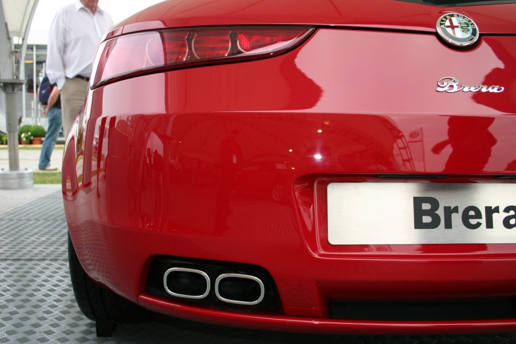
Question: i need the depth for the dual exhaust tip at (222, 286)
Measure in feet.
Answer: 5.3 ft

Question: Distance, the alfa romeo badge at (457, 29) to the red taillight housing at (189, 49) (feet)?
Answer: 1.7 ft

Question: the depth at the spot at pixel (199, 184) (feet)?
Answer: 5.1 ft

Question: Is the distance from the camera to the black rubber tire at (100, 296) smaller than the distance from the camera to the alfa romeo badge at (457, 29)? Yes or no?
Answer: no

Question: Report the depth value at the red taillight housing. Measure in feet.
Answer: 5.4 ft

